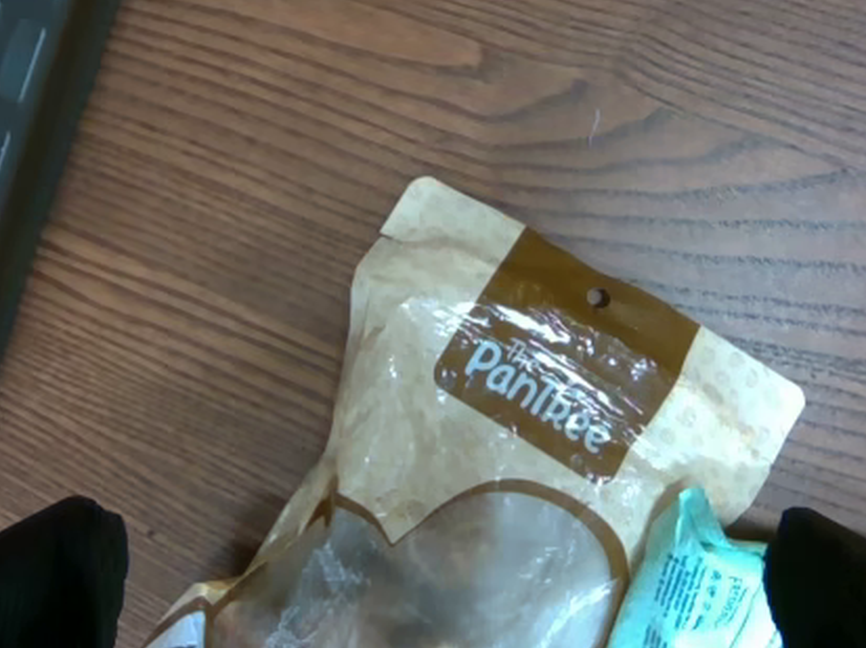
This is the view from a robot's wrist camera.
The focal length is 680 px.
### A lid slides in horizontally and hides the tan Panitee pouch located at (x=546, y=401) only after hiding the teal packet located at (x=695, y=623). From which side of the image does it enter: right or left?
right

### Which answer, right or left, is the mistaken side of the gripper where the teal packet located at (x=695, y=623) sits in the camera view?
left

